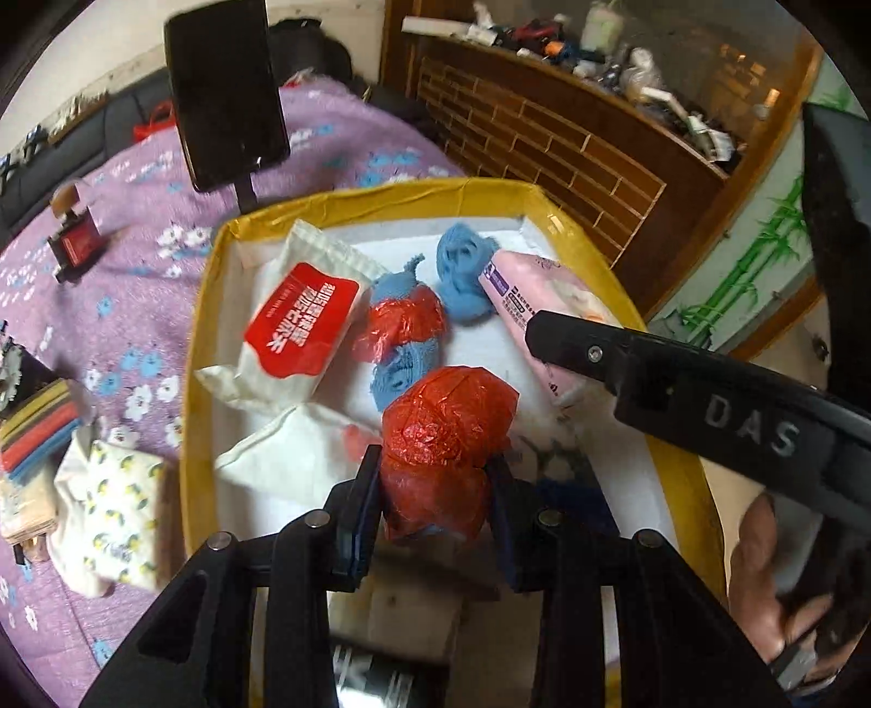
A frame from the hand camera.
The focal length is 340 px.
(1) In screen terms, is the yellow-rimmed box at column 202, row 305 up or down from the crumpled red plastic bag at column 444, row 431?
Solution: up
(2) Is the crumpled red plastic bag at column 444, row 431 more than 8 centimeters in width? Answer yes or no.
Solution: no
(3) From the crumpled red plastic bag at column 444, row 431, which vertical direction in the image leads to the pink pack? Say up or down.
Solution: up
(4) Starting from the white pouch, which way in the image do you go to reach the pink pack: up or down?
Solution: up
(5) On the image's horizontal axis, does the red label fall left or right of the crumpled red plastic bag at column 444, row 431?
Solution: left
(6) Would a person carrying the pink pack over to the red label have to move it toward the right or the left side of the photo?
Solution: left
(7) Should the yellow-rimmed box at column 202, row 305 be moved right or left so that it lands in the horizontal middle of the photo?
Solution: right
